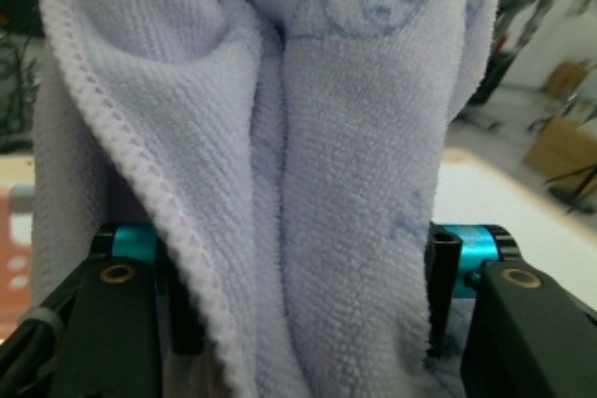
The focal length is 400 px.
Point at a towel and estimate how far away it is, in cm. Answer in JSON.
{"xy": [255, 91], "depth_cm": 8.3}
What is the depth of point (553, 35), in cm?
359.5
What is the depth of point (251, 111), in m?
0.08
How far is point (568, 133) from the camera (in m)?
2.56
